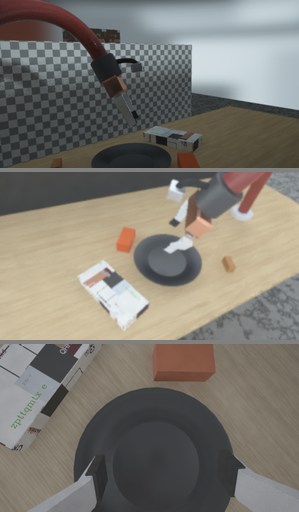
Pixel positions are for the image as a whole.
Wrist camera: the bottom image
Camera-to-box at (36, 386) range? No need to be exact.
8 inches
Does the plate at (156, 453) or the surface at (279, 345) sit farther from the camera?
the surface at (279, 345)
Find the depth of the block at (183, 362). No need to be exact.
9 inches
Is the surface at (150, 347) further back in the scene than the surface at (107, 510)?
yes
